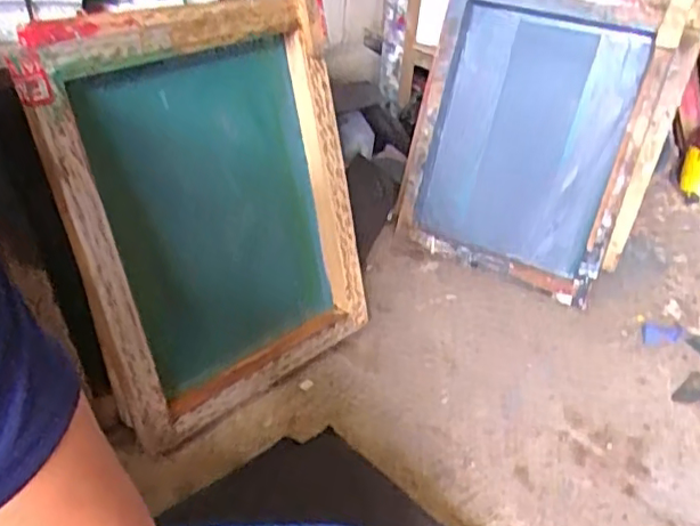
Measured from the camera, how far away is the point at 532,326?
1043mm

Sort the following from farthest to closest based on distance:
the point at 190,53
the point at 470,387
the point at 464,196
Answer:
1. the point at 464,196
2. the point at 470,387
3. the point at 190,53

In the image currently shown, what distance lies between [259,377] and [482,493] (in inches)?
12.43

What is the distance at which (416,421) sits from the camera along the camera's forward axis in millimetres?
890

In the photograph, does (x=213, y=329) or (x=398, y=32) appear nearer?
(x=213, y=329)

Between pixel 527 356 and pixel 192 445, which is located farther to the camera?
pixel 527 356

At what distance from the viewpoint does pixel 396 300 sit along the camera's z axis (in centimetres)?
110.1

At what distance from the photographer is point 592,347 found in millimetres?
1014

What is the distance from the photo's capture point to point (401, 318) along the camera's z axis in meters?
1.06

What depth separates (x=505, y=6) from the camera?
1033mm

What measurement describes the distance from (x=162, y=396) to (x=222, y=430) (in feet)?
0.31

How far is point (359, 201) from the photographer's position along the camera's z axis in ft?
4.09

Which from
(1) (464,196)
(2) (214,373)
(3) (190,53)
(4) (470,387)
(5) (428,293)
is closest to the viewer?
(3) (190,53)

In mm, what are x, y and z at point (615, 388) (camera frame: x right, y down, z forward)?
(368, 174, 948)

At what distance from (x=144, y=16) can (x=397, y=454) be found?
1.936ft

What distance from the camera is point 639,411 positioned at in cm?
91.9

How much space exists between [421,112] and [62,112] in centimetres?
69.3

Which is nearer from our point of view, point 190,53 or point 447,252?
point 190,53

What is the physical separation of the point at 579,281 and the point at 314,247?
0.43m

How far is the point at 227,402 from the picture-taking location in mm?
856

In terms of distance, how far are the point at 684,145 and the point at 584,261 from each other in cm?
54.5

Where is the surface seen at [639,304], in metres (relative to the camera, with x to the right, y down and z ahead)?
(0.467, 0.066, 1.103)

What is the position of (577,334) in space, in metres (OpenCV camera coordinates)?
(0.343, 0.108, 1.027)
